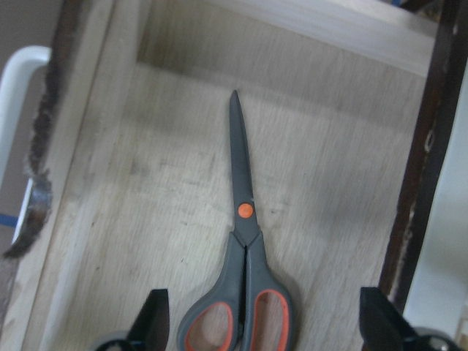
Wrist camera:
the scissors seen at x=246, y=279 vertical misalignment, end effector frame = down by 3.2cm
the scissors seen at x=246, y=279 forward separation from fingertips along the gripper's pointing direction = 9.7cm
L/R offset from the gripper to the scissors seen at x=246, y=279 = left by 0.5cm
